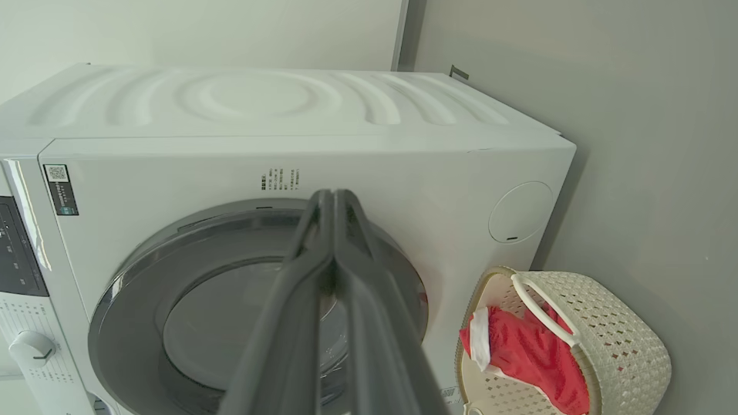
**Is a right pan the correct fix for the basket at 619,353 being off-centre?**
yes

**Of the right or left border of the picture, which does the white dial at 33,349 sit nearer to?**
left

